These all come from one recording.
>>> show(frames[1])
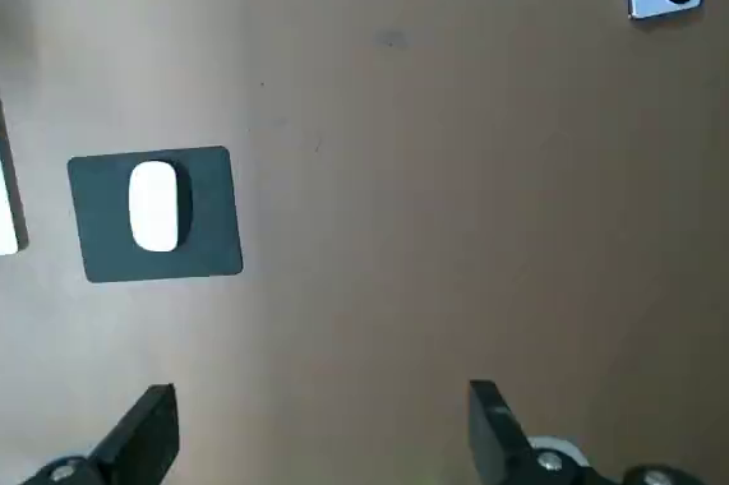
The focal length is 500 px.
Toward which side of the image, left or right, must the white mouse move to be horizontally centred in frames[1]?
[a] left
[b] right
b
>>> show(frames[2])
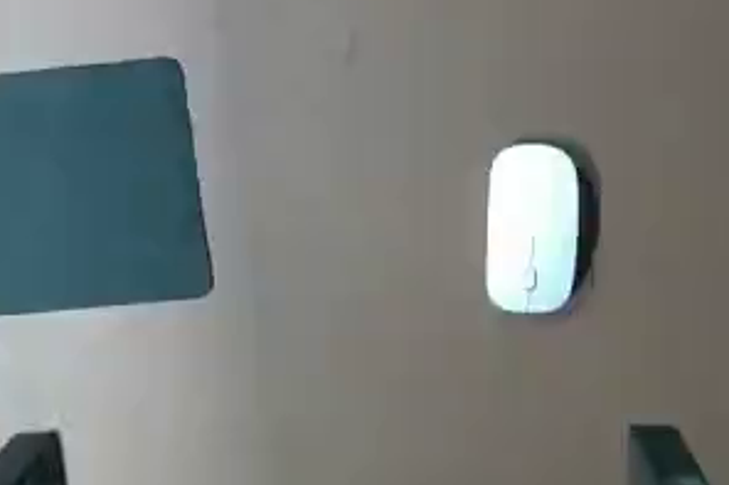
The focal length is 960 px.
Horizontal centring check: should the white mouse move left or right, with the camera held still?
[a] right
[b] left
b
